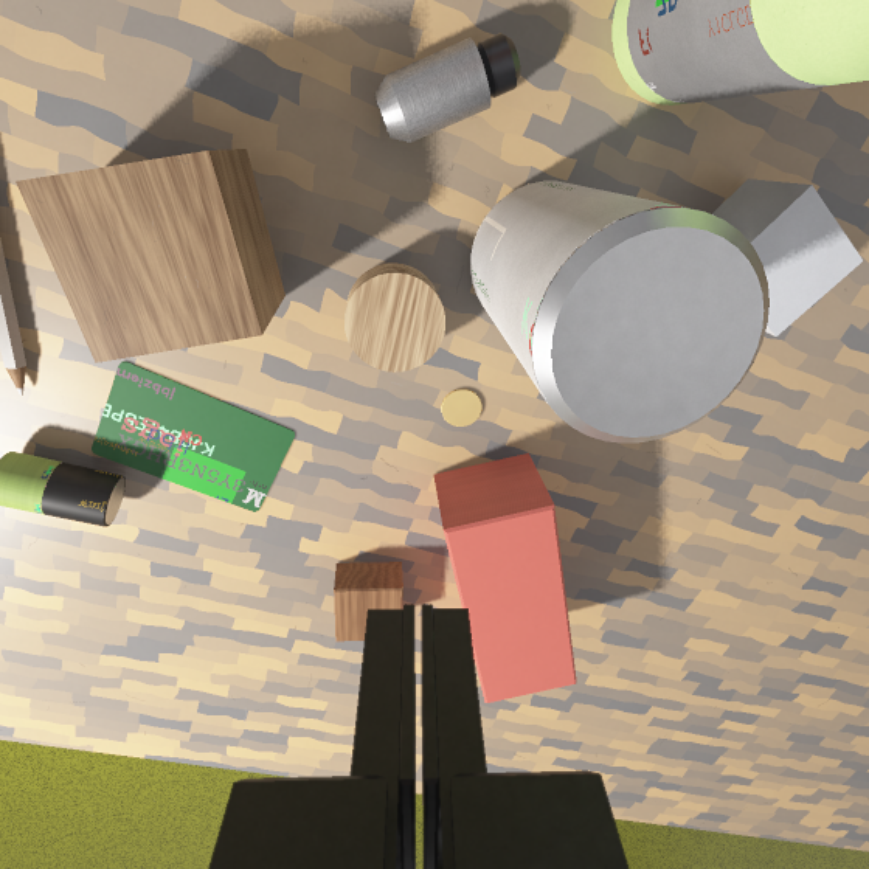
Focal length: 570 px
**Which is closer to the gripper's jaws: the can at 621,306, or the plug?**
From the fingertips, the nearer of the can at 621,306 and the plug is the can.

**How far to the left or right of where the gripper is pointing is the cube at 160,252?**
The left/right displacement of the cube at 160,252 relative to the tool tip is 84 mm left.

**What left-right and up-down translation of the end effector aligns it with the block at 790,244, leaving depth alone?**
To face the block at 790,244 head-on, the hand should translate 148 mm right and 36 mm up.

**Is my end effector aligned on the coin inside 30 mm?**
Nope.

